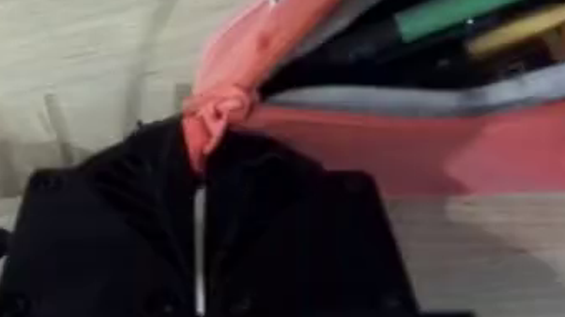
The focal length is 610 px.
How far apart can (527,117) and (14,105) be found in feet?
0.692

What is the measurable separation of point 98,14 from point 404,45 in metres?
0.130

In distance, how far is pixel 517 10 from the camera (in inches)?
8.30

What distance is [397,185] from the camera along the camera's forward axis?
0.216m

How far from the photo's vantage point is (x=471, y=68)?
21.6 cm

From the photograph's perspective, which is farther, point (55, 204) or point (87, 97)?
point (87, 97)

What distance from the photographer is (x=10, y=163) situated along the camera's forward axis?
0.899 ft

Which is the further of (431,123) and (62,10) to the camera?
(62,10)

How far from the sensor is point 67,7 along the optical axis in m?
0.255

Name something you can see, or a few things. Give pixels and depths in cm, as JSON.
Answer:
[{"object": "bag", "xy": [456, 138], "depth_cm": 19.2}]

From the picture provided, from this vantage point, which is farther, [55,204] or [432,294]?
[432,294]

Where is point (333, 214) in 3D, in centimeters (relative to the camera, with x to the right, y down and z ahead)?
(1.1, 1.2, 13.8)

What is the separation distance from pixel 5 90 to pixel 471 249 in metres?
0.213

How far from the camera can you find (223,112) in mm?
178

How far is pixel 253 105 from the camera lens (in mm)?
190

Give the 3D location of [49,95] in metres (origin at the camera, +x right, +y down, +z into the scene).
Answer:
(-0.106, -0.028, 0.265)

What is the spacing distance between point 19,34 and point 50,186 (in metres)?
0.152

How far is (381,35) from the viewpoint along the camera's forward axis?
21.5 centimetres
